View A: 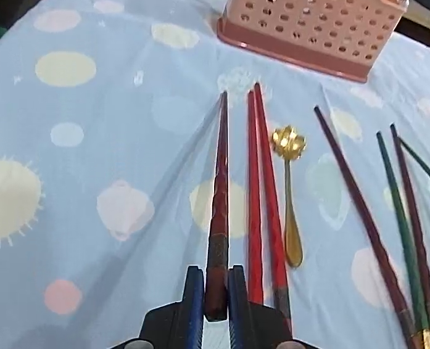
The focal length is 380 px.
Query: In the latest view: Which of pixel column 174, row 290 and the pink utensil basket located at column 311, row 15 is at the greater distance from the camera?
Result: The pink utensil basket located at column 311, row 15
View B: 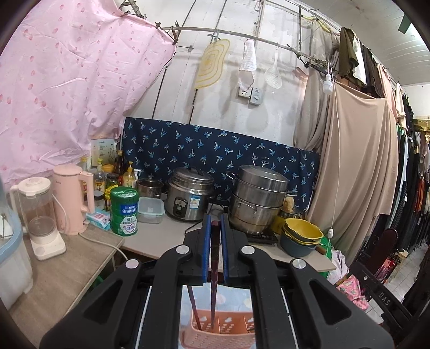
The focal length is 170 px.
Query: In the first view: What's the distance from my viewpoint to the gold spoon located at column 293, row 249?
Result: Around 235 millimeters
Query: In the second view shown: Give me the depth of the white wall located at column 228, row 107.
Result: Around 1126 millimeters
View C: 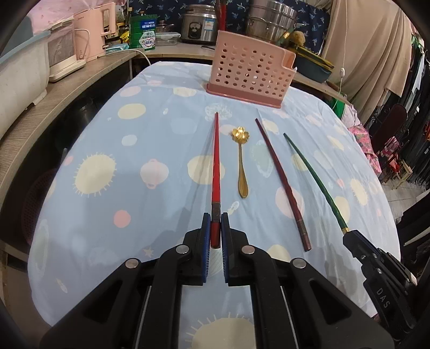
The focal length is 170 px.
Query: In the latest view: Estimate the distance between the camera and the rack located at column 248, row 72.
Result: Around 293 millimeters
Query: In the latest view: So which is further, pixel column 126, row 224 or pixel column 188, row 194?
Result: Pixel column 188, row 194
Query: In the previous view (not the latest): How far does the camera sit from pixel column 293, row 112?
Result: Around 1150 millimeters
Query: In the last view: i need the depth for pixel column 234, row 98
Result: Around 337 millimeters
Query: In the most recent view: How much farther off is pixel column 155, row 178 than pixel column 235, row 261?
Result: Around 113 millimeters
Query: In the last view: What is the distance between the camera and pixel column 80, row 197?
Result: Around 147 millimeters
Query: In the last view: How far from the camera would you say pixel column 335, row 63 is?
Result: Around 760 millimeters
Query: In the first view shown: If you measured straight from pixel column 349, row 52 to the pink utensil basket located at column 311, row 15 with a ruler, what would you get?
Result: Around 67 millimeters
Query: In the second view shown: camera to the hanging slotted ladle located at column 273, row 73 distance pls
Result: Around 893 millimeters
